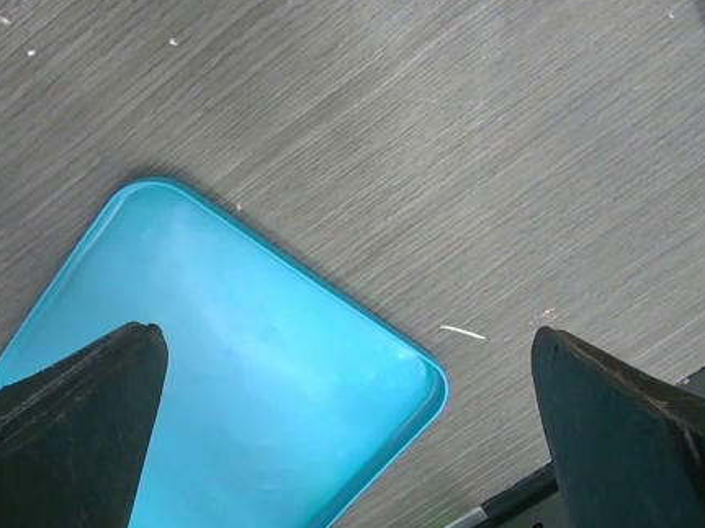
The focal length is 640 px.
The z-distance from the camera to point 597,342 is 33 centimeters.
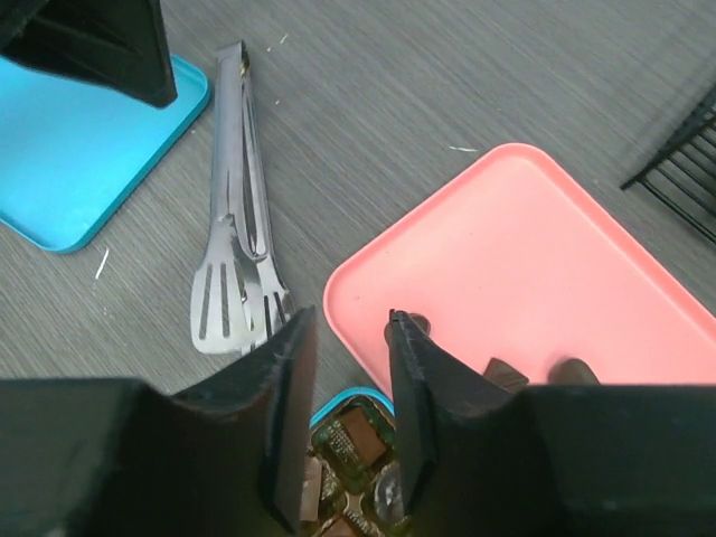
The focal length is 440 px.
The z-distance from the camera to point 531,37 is 40 centimeters.
